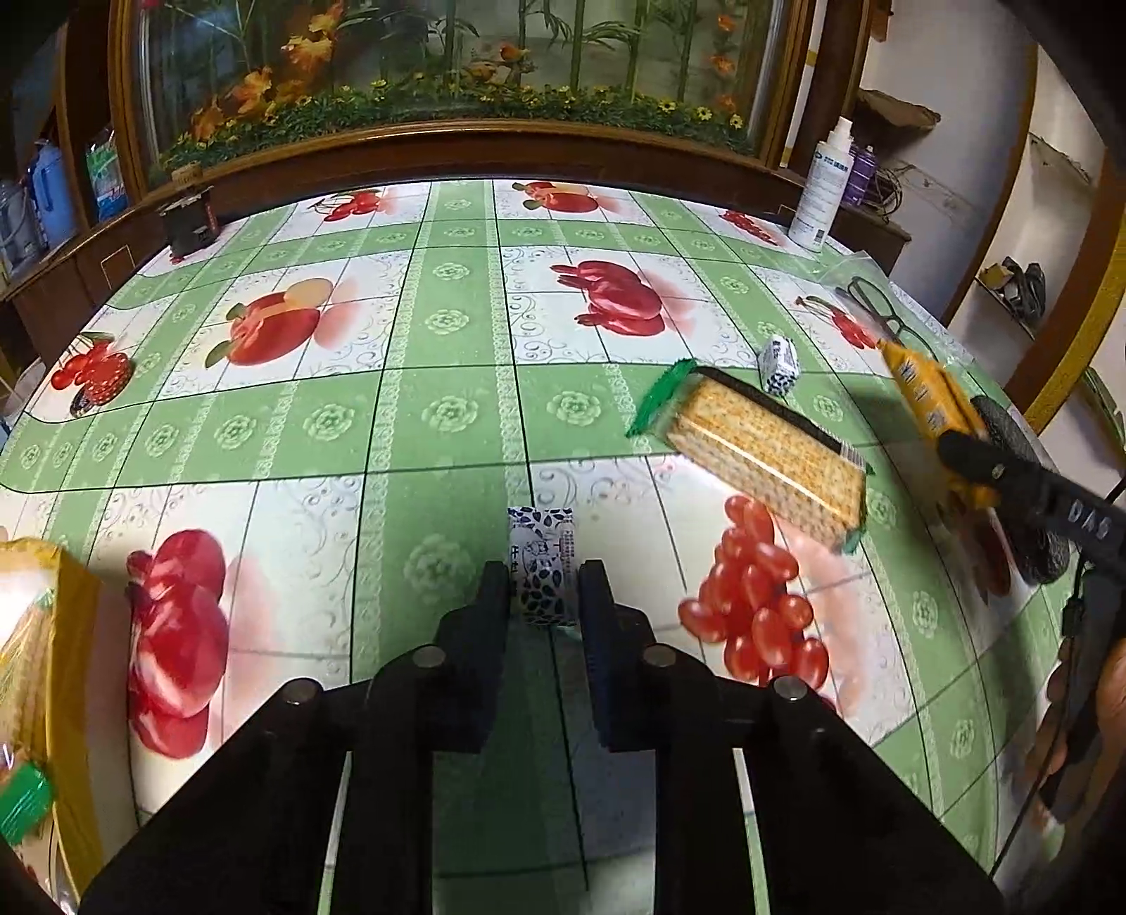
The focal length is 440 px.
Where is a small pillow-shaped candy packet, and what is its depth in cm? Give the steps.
Position in the image: (540, 563)
Edges: (540, 509), (545, 626)
Size in the image = √((545 − 540)² + (626 − 509)²) = 117 px
Real size ≈ 3.7 cm
Depth = focal length × real size ÷ size in the image = 440 × 3.7 ÷ 117 = 13.9 cm
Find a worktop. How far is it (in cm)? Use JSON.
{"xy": [436, 422], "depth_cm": 17.0}
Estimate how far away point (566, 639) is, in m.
0.122
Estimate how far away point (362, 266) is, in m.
0.252
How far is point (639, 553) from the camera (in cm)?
14.1
